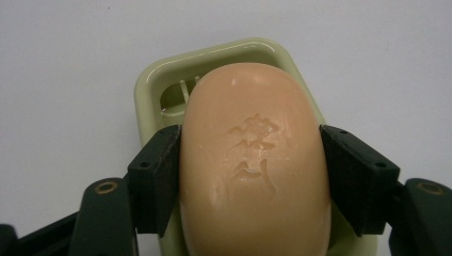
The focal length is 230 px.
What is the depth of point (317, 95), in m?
0.152
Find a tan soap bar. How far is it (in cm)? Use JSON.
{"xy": [256, 205], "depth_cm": 7.1}
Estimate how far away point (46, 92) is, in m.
0.156
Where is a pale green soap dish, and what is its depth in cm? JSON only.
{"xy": [168, 78], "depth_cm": 12.7}
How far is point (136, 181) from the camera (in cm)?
6.7
